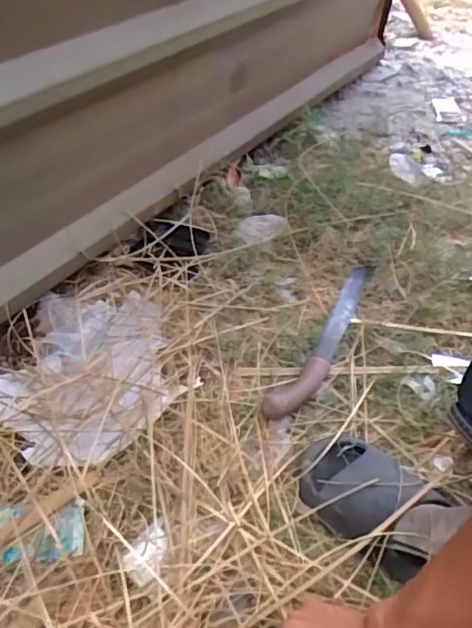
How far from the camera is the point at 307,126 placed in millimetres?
1281

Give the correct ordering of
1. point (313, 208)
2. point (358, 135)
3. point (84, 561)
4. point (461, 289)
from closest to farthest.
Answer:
point (84, 561), point (461, 289), point (313, 208), point (358, 135)

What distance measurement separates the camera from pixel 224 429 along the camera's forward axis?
2.405 feet

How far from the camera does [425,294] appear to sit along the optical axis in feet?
3.043

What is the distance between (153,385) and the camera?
0.730 m

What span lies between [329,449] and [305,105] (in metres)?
0.898

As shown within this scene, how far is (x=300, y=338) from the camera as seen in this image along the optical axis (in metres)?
0.839

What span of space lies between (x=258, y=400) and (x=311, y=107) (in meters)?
0.865

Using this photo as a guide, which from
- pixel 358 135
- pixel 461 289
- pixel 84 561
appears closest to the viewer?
pixel 84 561

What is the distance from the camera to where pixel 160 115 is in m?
0.942

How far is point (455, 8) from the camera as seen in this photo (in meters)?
2.051

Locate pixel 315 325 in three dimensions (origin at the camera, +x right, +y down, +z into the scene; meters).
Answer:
(0.125, 0.018, 0.875)

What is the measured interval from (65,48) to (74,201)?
0.286 m

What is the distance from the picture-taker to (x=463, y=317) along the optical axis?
3.020 ft

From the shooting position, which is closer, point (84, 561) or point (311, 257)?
point (84, 561)

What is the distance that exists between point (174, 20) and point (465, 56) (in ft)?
4.205

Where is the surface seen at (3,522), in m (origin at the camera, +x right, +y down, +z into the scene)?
(-0.259, 0.233, 0.629)

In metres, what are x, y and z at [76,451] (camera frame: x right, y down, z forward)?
(-0.194, 0.167, 0.683)

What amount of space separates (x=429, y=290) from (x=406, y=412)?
0.841 ft

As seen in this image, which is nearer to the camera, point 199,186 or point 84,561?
point 84,561

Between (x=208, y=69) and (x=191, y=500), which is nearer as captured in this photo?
(x=191, y=500)

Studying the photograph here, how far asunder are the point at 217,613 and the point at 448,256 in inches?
28.31

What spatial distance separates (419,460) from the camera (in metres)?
0.736
